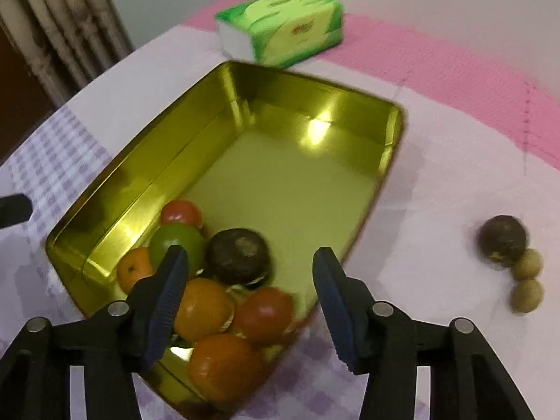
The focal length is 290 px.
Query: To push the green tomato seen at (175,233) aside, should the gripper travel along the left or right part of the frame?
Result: left
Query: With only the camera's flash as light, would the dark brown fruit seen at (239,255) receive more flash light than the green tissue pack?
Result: yes
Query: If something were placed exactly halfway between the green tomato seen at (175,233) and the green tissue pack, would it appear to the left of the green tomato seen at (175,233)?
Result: no
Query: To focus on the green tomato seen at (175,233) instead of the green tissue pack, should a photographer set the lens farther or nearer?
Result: nearer
